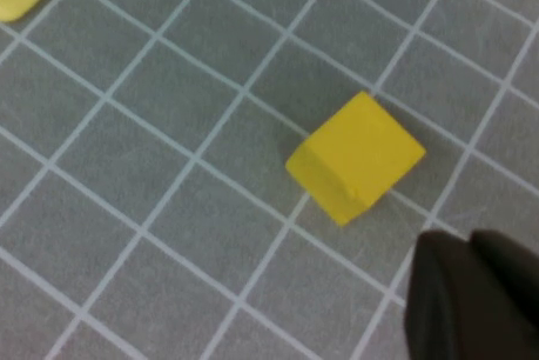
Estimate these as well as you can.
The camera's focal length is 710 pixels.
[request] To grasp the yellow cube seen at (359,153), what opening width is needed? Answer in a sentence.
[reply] The real-world width of the yellow cube seen at (359,153) is close to 5.0 centimeters.
